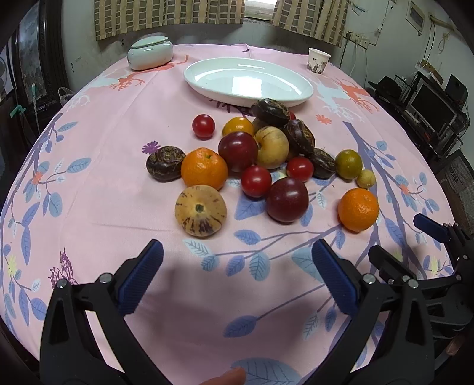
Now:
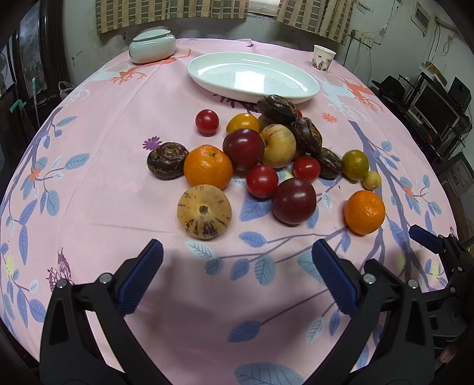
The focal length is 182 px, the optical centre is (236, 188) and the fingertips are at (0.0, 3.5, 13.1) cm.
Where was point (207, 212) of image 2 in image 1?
[202, 210]
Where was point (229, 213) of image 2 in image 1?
[224, 212]
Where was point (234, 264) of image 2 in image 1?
[229, 261]
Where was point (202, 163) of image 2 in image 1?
[198, 164]
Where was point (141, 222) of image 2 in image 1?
[140, 221]
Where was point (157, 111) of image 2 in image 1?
[155, 116]
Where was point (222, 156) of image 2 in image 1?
[217, 158]
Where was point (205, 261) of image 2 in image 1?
[201, 258]
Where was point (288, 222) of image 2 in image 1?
[282, 220]
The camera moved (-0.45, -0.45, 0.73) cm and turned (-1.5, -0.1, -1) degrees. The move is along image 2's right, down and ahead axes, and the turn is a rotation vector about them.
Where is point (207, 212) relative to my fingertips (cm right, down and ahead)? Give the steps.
Same point in image 1: (202, 210)
Lens distortion: small
With the camera's turn undone = (202, 210) rotated by (1.5, 0.1, 1) degrees = (202, 205)
Disparity in y = 205 - 212 = -7 px, too small to triangulate
Depth by eye ≈ 12.8 cm
Right of the camera = (x - centre x) · depth / focal length = (207 - 236) · 12.8 / 182 = -2.0 cm
Down from the camera = (y - centre y) · depth / focal length = (212 - 188) · 12.8 / 182 = 1.7 cm
From the fingertips = (right, down, depth) - fingertips = (-2.0, 1.7, 12.8) - (0.0, 3.5, 13.1) = (-2.0, -1.8, -0.3) cm
Would closing now pinch that exact spot? maybe
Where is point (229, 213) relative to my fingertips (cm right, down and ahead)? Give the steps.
Same point in image 1: (224, 212)
Lens distortion: small
With the camera's turn undone = (224, 212) rotated by (1.5, 0.1, 1) degrees = (224, 207)
Disparity in y = 207 - 213 = -6 px, too small to triangulate
Depth by eye ≈ 13.7 cm
Right of the camera = (x - centre x) · depth / focal length = (229 - 236) · 13.7 / 182 = -0.5 cm
Down from the camera = (y - centre y) · depth / focal length = (213 - 188) · 13.7 / 182 = 1.9 cm
From the fingertips = (right, down, depth) - fingertips = (-0.5, 1.9, 13.7) - (0.0, 3.5, 13.1) = (-0.5, -1.6, 0.6) cm
Would closing now pinch that exact spot? maybe
